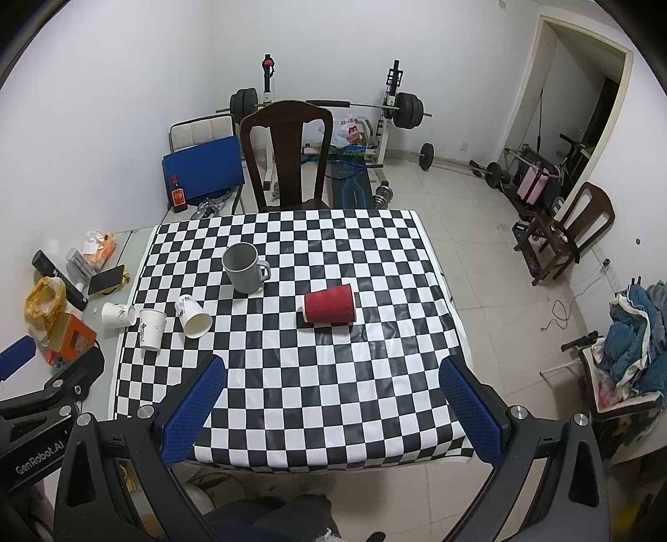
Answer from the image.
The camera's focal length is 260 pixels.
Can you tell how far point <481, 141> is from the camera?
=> 220.1 centimeters
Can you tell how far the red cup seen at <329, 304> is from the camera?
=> 53.1 centimeters
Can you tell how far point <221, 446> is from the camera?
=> 41.0 centimeters
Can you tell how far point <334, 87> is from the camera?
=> 175.4 centimeters
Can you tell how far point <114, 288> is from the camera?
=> 58.1 centimeters
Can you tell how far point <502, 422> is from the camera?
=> 6.2 centimeters
